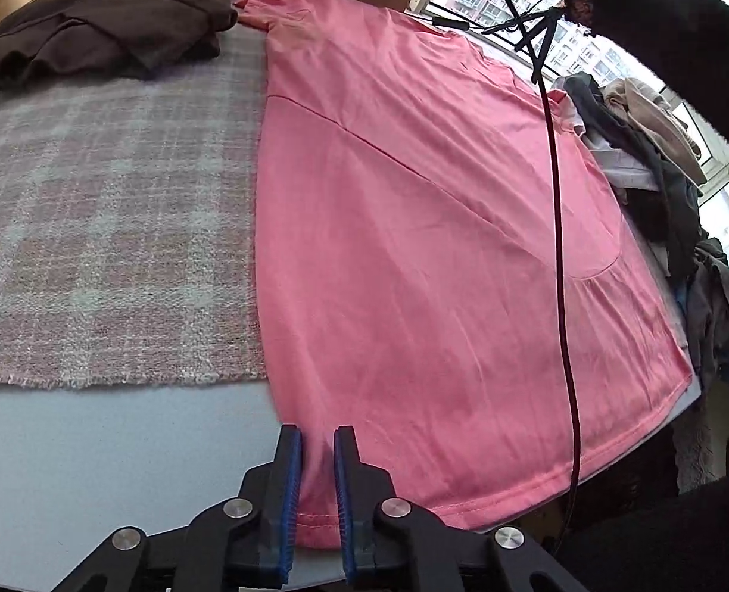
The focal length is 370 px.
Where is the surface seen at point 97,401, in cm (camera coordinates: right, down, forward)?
(-9.2, 3.5, 9.9)

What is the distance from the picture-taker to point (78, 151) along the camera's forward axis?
14.3 centimetres

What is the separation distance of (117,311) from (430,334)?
0.13 m

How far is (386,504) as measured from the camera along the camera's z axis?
2.89 inches

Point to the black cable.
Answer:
(560, 270)

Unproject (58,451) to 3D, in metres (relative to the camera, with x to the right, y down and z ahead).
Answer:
(-0.103, 0.051, 0.084)

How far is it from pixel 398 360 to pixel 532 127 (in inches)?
14.57

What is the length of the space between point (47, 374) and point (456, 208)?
22.7 cm

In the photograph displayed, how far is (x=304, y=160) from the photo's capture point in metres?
0.19

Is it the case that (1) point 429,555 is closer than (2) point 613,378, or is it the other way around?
(1) point 429,555

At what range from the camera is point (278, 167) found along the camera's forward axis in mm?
185

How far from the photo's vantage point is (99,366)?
4.13 inches

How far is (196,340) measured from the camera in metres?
0.12

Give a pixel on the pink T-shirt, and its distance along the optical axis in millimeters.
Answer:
(421, 223), 203 millimeters

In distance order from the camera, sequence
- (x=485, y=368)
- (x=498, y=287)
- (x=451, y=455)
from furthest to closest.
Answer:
(x=498, y=287) → (x=485, y=368) → (x=451, y=455)

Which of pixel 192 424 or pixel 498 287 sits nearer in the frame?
pixel 192 424

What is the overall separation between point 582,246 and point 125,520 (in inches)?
13.61

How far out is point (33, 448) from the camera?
7.9 cm

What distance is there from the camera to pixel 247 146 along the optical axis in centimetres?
18.5
